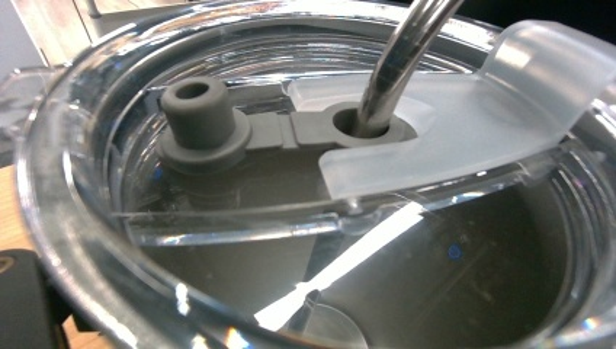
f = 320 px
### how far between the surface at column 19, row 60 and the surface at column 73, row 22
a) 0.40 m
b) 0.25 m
a) 0.40 m

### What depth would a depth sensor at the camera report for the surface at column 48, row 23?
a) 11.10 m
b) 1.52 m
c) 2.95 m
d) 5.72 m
b) 1.52 m

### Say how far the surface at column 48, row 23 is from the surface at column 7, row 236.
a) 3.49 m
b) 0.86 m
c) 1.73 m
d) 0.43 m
c) 1.73 m

